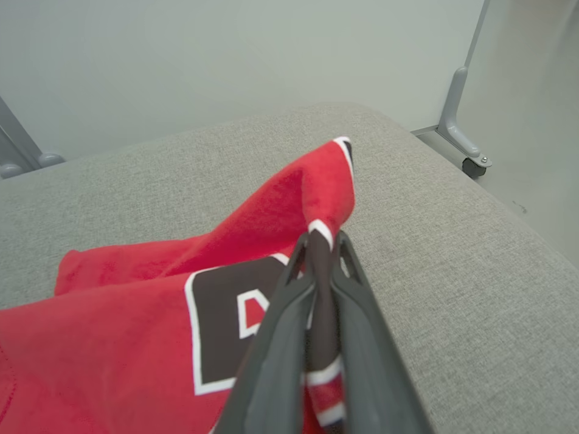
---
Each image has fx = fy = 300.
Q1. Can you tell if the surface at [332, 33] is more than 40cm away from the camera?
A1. Yes

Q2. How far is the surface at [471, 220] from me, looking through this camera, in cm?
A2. 22.5

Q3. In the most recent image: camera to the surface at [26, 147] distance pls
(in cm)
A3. 56.5

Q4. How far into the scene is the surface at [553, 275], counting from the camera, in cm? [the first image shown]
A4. 19.4

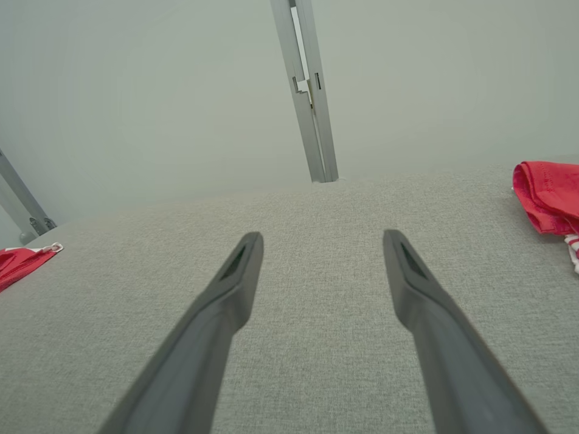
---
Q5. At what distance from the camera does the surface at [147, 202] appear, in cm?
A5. 97.6

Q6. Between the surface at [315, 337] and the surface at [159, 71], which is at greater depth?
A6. surface at [159, 71]

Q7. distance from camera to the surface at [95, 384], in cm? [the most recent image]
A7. 25.1

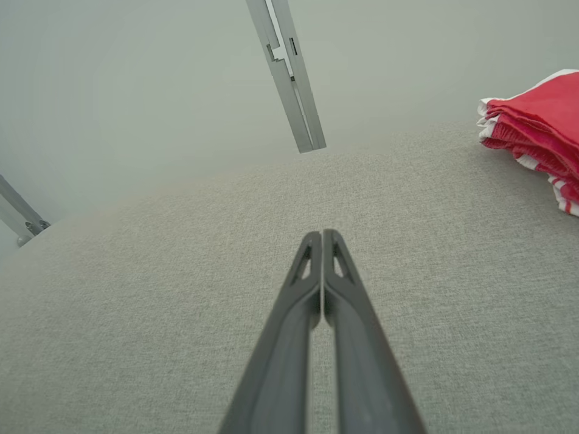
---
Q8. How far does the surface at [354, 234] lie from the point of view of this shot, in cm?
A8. 27.2

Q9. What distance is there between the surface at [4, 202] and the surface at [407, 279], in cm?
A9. 129.5

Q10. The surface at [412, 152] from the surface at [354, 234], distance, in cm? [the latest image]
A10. 15.7

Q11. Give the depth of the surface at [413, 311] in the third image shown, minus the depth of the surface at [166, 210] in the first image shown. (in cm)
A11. -4.3

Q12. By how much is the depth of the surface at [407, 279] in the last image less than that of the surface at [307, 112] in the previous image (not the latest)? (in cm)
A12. 50.5

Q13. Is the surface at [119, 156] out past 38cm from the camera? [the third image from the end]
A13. No

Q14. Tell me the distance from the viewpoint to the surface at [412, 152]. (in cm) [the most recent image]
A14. 35.8

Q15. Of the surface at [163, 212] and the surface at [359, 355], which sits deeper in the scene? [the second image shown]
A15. surface at [163, 212]

